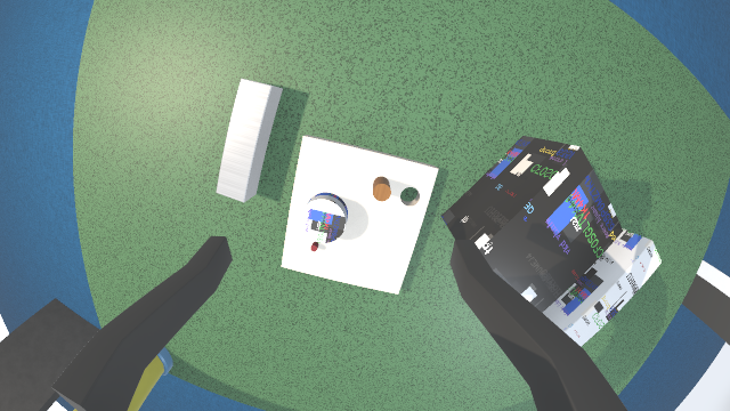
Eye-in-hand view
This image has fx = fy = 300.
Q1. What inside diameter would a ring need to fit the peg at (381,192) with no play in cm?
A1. 1.5

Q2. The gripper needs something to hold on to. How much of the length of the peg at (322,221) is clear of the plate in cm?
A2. 2.2

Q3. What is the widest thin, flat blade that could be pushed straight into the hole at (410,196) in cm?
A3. 1.8

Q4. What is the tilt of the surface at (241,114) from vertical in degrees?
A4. 90

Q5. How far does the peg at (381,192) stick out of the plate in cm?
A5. 3.0

